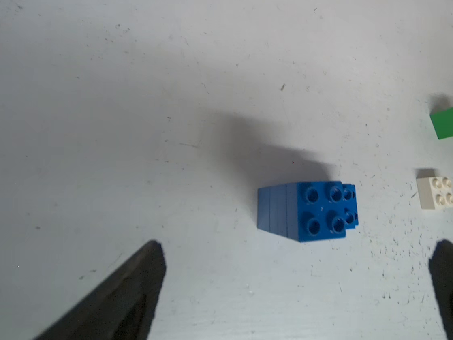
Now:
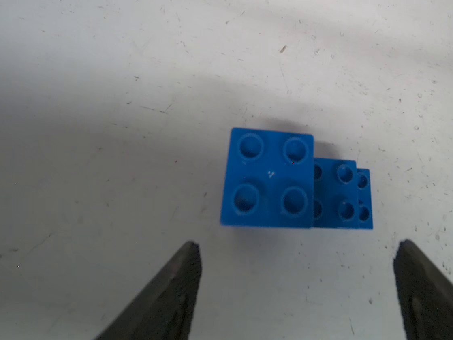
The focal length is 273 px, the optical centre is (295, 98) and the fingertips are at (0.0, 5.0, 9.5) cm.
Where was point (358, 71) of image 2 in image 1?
[337, 103]
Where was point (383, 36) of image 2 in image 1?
[354, 74]
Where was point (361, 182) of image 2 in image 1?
[350, 195]
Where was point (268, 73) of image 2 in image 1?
[273, 109]
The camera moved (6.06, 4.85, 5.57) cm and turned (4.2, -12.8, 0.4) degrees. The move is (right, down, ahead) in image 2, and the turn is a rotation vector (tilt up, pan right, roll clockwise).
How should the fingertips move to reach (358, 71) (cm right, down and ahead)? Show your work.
In image 1: (337, 103)
Lens distortion: small
Corrected for the turn = (337, 103) rotated by (-4.2, 12.8, -0.4) degrees = (403, 124)
Disparity in y = 124 - 71 = 53 px
Pixels from centre = 124 - 98 = 26 px
Depth = (focal length * move down - pixels from centre * move ahead) / disparity = (273 * 4.85 - 26 * 5.57) / 53 = (1324.05 - 144.82) / 53 = 1179.23 / 53 = 22.2 cm
Right of the camera = (x - centre x) * depth / focal length = (358 - 295) * 22.2 / 273 = 5.1 cm
Down from the camera = (y - centre y) * depth / focal length = (71 - 98) * 22.2 / 273 = -2.2 cm
Offset = (right, down, depth) - fingertips = (5.1, -2.2, 22.2) - (0.0, 5.0, 9.5) = (5.1, -7.2, 12.7) cm
Between the fingers? no
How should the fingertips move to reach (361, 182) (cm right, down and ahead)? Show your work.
In image 1: (350, 195)
Lens distortion: small
Corrected for the turn = (350, 195) rotated by (-4.2, 12.8, -0.4) degrees = (421, 226)
Disparity in x = 421 - 361 = 60 px
Pixels from centre = 421 - 295 = 126 px
Depth = (focal length * move right - pixels from centre * move ahead) / disparity = (273 * 6.06 - 126 * 5.57) / 60 = (1654.38 - 701.82) / 60 = 952.56 / 60 = 15.9 cm
Right of the camera ~ 3.8 cm
Down from the camera ~ 4.6 cm
Offset = (right, down, depth) - fingertips = (3.8, 4.6, 15.9) - (0.0, 5.0, 9.5) = (3.8, -0.4, 6.4) cm
Between the fingers? no
